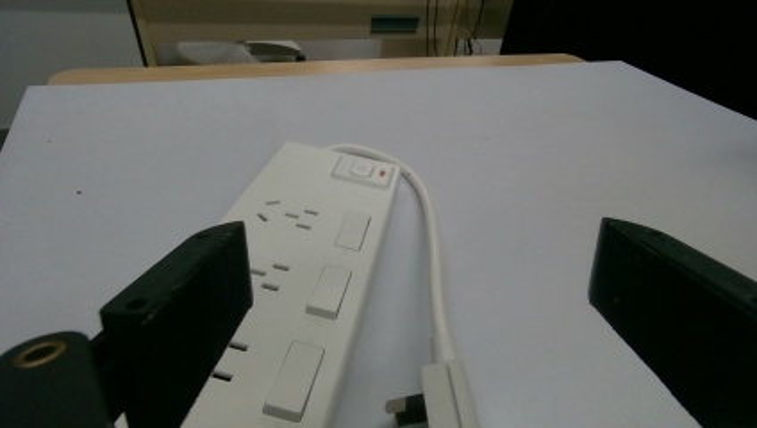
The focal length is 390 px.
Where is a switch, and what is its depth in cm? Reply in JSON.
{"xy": [288, 396], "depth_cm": 13.9}
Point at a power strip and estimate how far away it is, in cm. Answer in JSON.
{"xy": [313, 205], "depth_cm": 22.7}
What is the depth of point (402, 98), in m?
0.423
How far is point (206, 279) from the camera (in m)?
0.077
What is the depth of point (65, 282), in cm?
19.5
